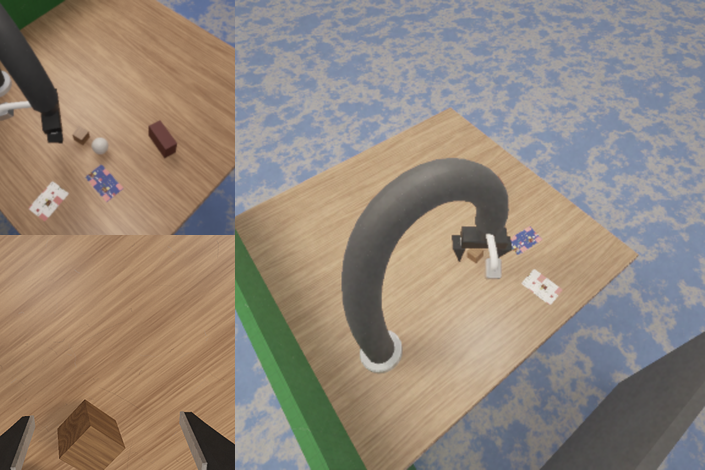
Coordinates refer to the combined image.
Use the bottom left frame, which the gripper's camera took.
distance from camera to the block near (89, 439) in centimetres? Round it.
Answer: The block near (89, 439) sits about 20cm away.
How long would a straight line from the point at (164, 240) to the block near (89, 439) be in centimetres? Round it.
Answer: The distance is about 13cm.
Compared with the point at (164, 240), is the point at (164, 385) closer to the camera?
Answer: no
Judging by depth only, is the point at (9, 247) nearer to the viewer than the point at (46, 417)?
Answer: yes
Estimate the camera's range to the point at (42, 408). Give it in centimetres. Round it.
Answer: I'd say 21cm.
